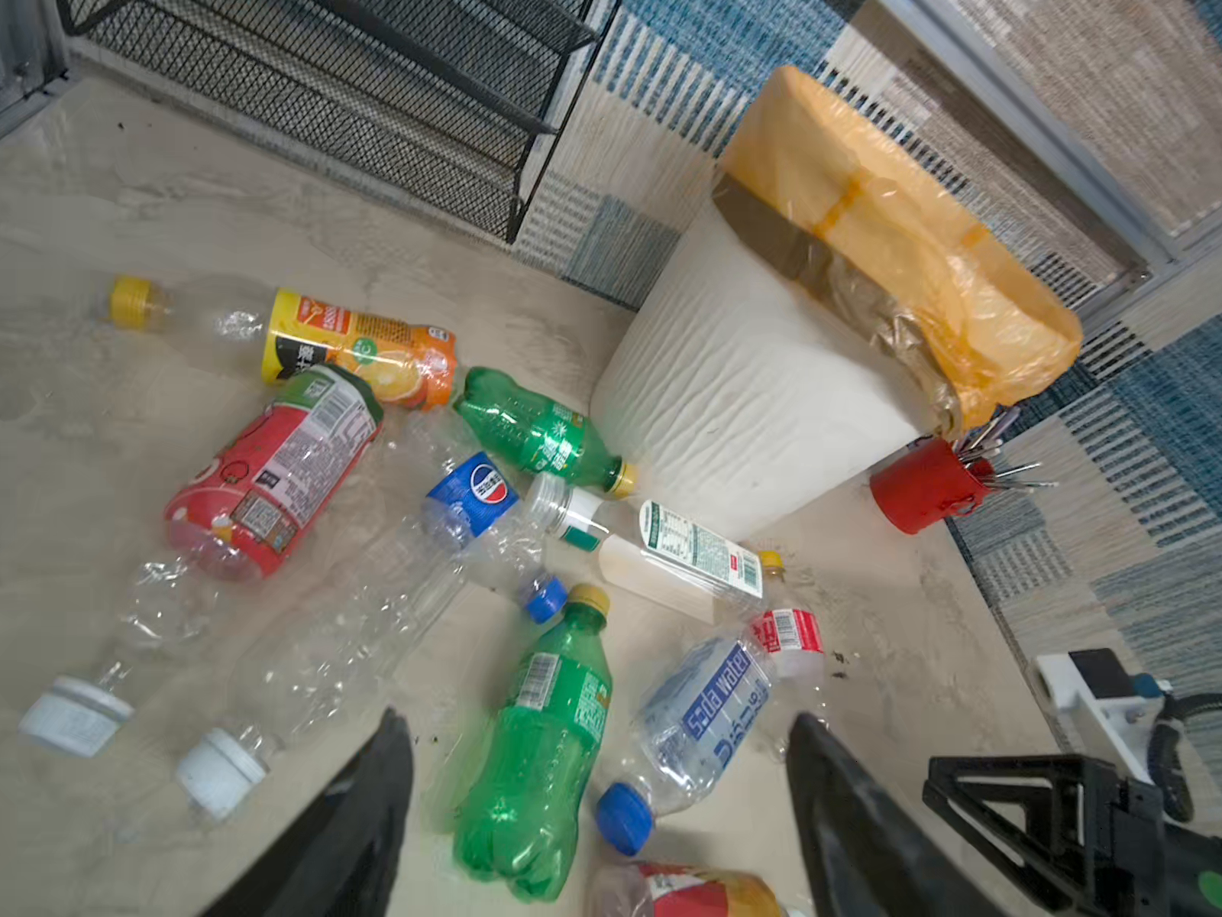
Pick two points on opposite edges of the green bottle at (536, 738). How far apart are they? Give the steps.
True size ≈ 5.9 cm
Endpoints: (494, 728), (598, 753)
Size in the image = √((598 − 494)² + (753 − 728)²) = 107 px
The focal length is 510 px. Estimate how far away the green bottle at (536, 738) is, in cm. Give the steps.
Distance from the camera = focal length × true size / size in the image = 510 × 5.9 / 107 = 28.1 cm
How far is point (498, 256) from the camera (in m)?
0.59
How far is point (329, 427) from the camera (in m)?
0.31
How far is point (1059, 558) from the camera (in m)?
0.70
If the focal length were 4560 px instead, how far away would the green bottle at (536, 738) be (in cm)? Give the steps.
Distance from the camera = focal length × true size / size in the image = 4560 × 5.9 / 107 = 251.4 cm
